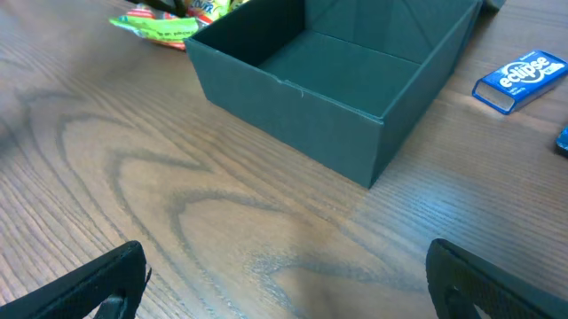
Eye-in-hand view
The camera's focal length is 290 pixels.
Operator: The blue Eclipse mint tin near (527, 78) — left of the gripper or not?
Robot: No.
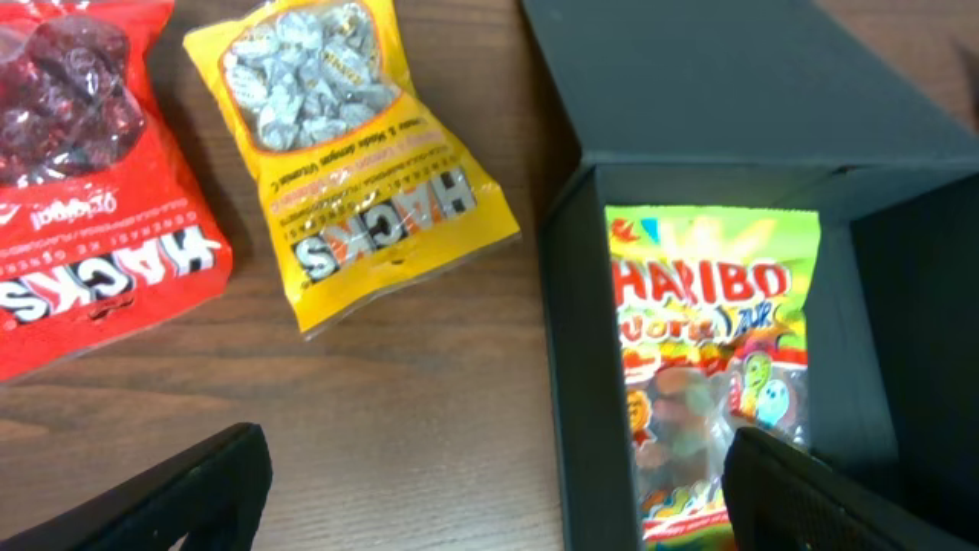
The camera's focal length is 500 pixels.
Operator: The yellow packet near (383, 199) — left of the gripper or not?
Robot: Yes.
